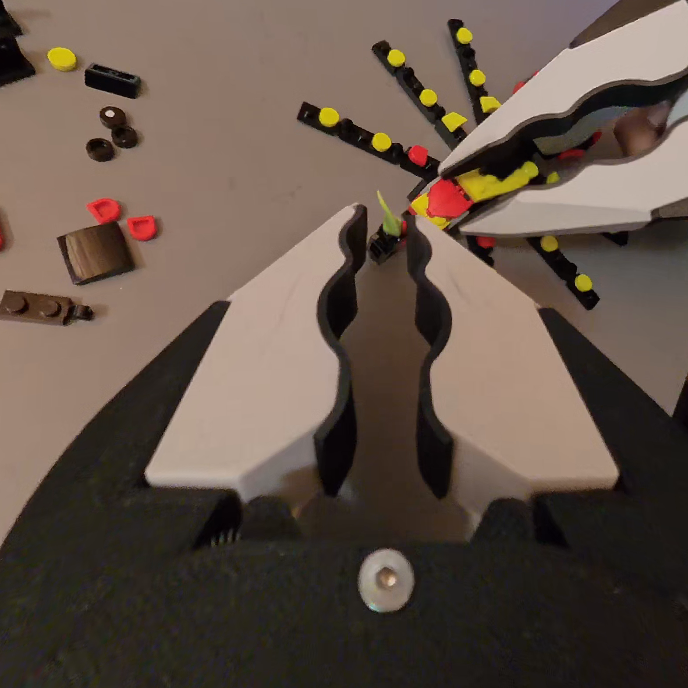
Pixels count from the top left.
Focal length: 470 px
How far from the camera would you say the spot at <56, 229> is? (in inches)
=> The depth is 6.0 inches.
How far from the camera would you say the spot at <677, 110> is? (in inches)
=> The depth is 6.2 inches.
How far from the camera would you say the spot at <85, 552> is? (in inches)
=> The depth is 2.6 inches.
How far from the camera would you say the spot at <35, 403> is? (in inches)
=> The depth is 5.7 inches.
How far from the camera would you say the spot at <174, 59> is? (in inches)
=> The depth is 6.8 inches.
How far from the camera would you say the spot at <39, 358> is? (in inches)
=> The depth is 5.8 inches.
